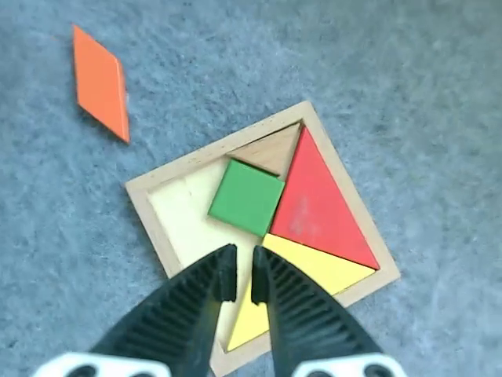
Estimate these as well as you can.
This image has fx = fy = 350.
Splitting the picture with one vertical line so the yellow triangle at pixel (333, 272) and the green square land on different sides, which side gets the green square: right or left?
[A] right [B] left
B
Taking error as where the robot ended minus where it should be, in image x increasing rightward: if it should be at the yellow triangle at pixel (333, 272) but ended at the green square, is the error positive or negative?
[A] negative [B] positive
A
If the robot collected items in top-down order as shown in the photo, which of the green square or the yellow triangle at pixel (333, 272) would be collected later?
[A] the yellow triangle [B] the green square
A
